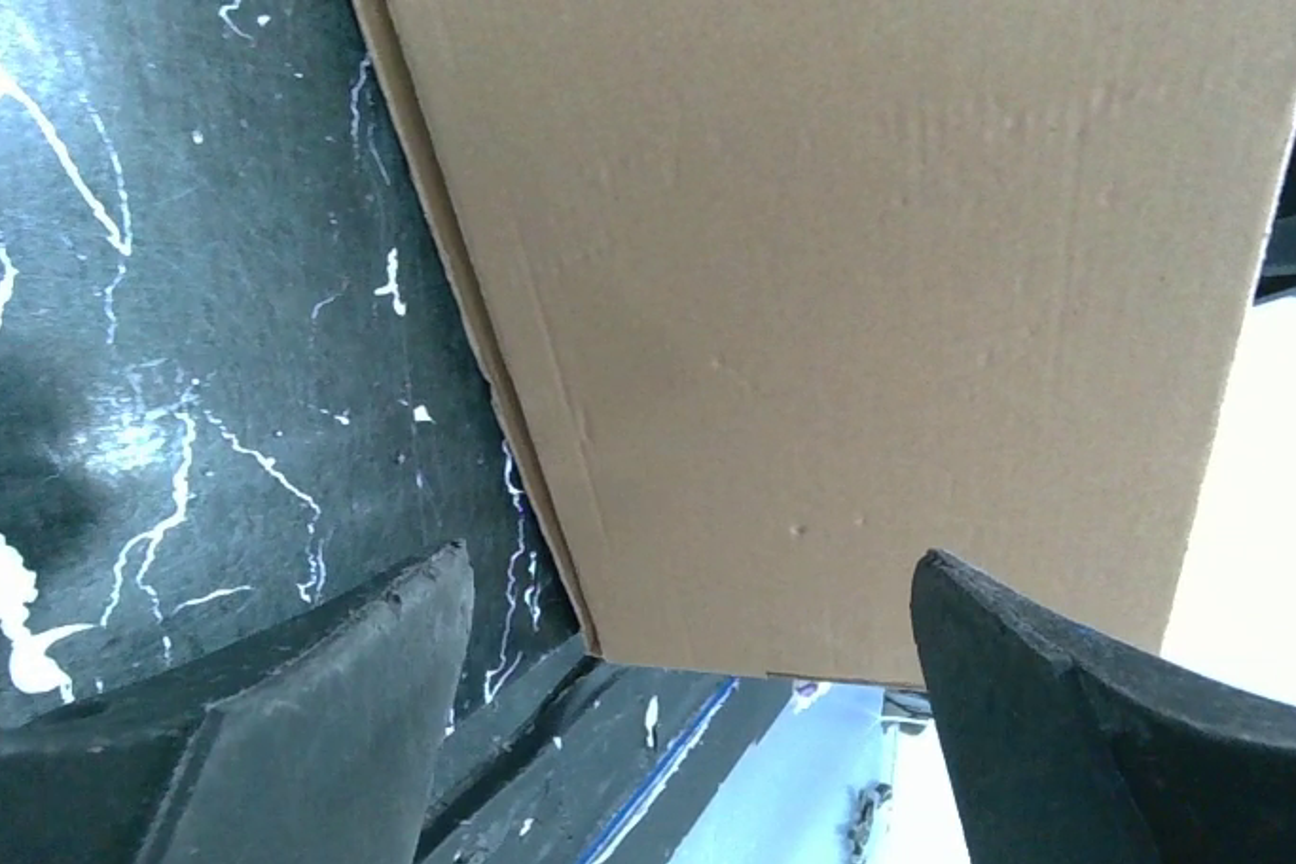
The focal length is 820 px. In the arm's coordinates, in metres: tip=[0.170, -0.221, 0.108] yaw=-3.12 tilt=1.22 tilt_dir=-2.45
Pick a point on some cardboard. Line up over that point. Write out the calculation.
Cardboard: at (853, 235)
Spot straight below the gripper: (313, 493)
Offset right in the picture ≈ 0.058 m
Offset up in the picture ≈ 0.058 m
Picture right, in the arm's axes = (cos(yaw), sin(yaw)) = (cos(-3.12), sin(-3.12)) = (-1.000, -0.022)
Picture up, in the arm's axes = (-sin(yaw), cos(yaw)) = (0.022, -1.000)
Move = offset right × picture right + offset up × picture up = 0.058 × (-1.000, -0.022) + 0.058 × (0.022, -1.000) = (-0.057, -0.059) m
Target = tip + move = (0.170, -0.221) + (-0.057, -0.059) = (0.113, -0.280) m
Length of the move = √((-0.057)² + (-0.059)²) = 0.082 m
Lined up to begin with (within 0.02 m)? 0.082 ≥ 0.02, so no
